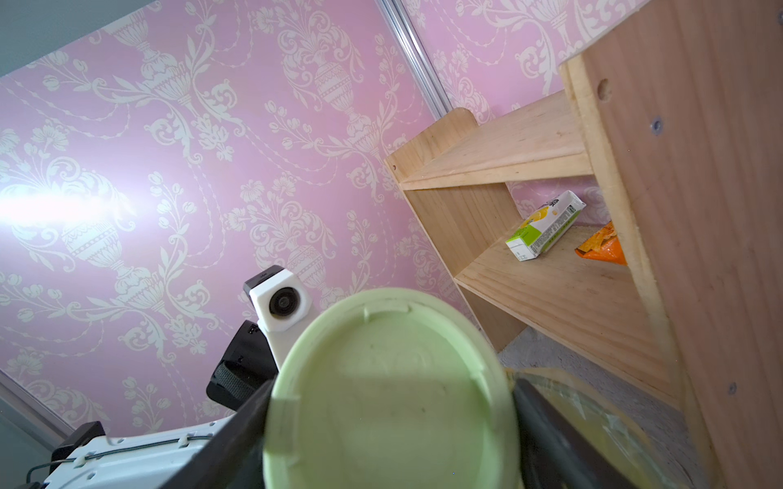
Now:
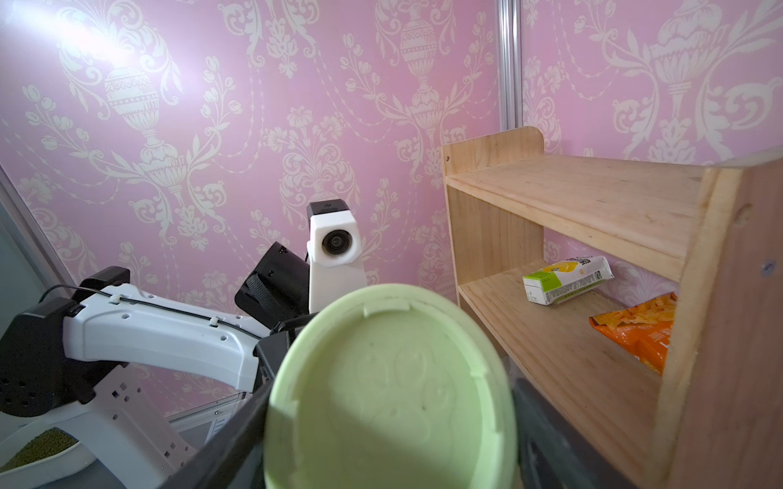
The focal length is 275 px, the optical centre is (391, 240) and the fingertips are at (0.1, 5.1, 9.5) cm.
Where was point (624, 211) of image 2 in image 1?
[540, 138]
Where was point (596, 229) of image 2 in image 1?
[519, 163]
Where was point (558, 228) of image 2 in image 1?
[493, 179]
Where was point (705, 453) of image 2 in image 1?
[705, 319]
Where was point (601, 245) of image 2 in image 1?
[527, 175]
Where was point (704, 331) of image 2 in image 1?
[632, 205]
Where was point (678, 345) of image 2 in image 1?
[622, 229]
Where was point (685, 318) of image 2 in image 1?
[613, 202]
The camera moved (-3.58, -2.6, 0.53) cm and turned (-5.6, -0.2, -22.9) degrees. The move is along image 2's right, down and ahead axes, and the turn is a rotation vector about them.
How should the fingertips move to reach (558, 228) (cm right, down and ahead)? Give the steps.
Match in image 1: (493, 179)
Lens distortion: small
Corrected for the turn = (493, 179) rotated by (5.6, 0.2, 22.9) degrees = (517, 197)
Shift in x = 517 − 558 = -41 px
Pixels from centre = 517 − 391 = 126 px
Depth = (focal length × move right − pixels from centre × move ahead) / shift = (275 × (-3.58) − 126 × 0.53) / (-41) = (-984.5 − 66.78) / (-41) = -1051.28 / (-41) = 25.6 cm
Right of the camera = (x − centre x) × depth / focal length = (558 − 391) × 25.6 / 275 = 15.5 cm
Down from the camera = (y − centre y) × depth / focal length = (228 − 240) × 25.6 / 275 = -1.1 cm
Offset = (right, down, depth) − fingertips = (15.5, -1.1, 25.6) − (0.1, 5.1, 9.5) = (15.4, -6.2, 16.1) cm
Would the fingertips close on that exact spot? no
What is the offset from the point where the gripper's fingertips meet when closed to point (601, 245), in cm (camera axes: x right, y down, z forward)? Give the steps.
Match in image 1: (527, 175)
Lens distortion: small
Corrected for the turn = (527, 175) rotated by (5.6, 0.2, 22.9) degrees = (551, 207)
Shift in x = 551 − 601 = -50 px
Pixels from centre = 551 − 391 = 160 px
Depth = (focal length × move right − pixels from centre × move ahead) / shift = (275 × (-3.58) − 160 × 0.53) / (-50) = (-984.5 − 84.8) / (-50) = -1069.3 / (-50) = 21.4 cm
Right of the camera = (x − centre x) × depth / focal length = (601 − 391) × 21.4 / 275 = 16.3 cm
Down from the camera = (y − centre y) × depth / focal length = (245 − 240) × 21.4 / 275 = 0.4 cm
Offset = (right, down, depth) − fingertips = (16.3, 0.4, 21.4) − (0.1, 5.1, 9.5) = (16.2, -4.7, 11.9) cm
Would the fingertips close on that exact spot? no
